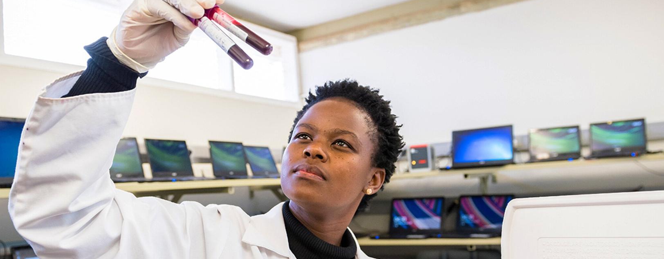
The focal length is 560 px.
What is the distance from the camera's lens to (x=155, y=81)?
3957 mm

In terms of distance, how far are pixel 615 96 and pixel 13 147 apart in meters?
3.75

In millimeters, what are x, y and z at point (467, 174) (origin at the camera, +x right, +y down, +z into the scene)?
(973, 321, 4069)

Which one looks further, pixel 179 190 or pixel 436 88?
pixel 436 88

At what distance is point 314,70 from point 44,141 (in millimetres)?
4563

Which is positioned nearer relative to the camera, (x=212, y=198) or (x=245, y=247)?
(x=245, y=247)

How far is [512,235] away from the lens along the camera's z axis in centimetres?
81

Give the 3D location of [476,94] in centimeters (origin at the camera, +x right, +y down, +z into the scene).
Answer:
(115, -28, 449)

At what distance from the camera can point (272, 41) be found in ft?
17.1

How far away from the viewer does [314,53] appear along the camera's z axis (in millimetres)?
5340

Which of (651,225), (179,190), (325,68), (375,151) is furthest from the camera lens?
(325,68)

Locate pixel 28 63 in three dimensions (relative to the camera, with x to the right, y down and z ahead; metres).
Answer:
(-1.77, -0.39, 3.23)

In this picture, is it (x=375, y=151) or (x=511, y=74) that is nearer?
(x=375, y=151)

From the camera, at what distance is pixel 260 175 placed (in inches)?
160

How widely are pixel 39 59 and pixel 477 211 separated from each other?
309 cm

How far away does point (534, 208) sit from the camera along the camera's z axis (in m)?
0.80

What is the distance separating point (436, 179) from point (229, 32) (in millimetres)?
3887

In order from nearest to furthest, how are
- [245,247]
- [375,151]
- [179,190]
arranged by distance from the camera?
[245,247]
[375,151]
[179,190]

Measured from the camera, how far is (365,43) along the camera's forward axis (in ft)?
16.5

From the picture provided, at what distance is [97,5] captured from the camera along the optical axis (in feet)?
12.6

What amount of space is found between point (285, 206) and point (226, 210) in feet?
0.59

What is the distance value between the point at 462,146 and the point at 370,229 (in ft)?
3.93

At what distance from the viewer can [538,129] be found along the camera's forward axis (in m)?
3.94
